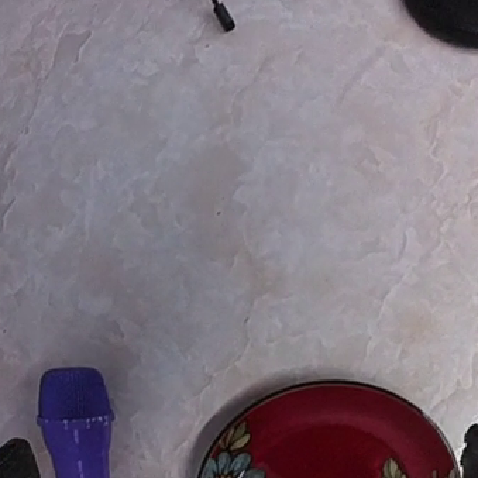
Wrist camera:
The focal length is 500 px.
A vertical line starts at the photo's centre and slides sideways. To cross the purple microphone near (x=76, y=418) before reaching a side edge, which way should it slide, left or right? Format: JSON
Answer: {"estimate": "left"}
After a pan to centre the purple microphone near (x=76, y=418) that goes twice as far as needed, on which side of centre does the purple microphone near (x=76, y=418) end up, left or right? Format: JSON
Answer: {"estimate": "right"}
